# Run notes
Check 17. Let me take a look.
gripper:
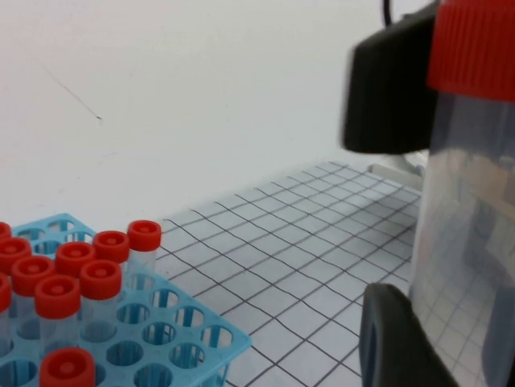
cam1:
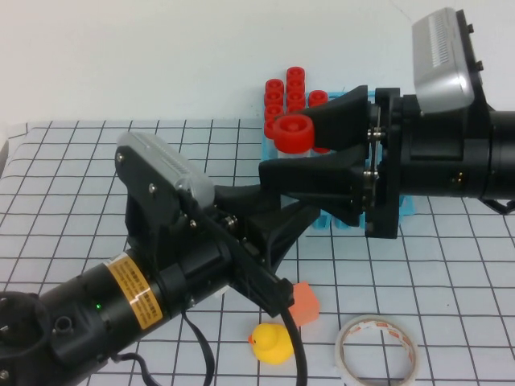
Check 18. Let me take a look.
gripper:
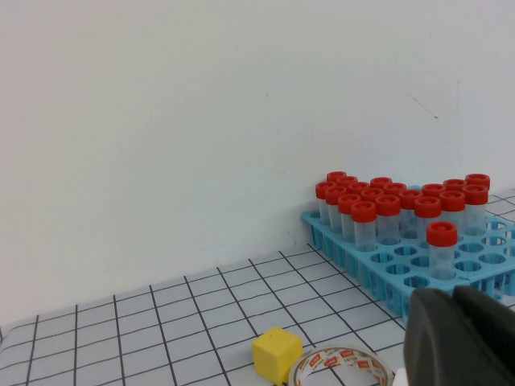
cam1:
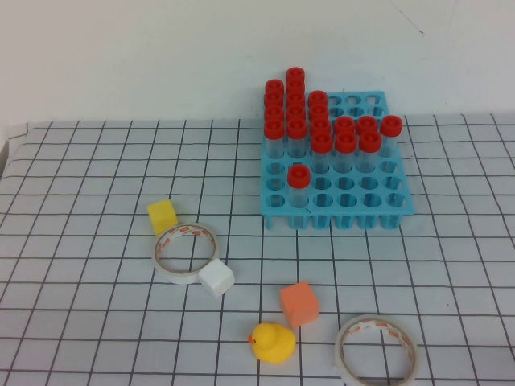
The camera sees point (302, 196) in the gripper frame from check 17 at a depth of 852 mm.
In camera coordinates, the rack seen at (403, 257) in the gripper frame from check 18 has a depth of 568 mm.
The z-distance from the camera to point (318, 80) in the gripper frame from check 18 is 667 mm.
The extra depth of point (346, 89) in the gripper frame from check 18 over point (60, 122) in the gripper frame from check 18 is 127 mm.
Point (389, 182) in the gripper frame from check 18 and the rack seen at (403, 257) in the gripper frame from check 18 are 125 mm apart.
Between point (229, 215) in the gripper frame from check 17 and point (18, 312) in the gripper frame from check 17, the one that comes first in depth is point (18, 312) in the gripper frame from check 17.
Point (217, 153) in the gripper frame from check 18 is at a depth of 643 mm.
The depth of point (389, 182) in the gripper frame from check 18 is 656 mm.
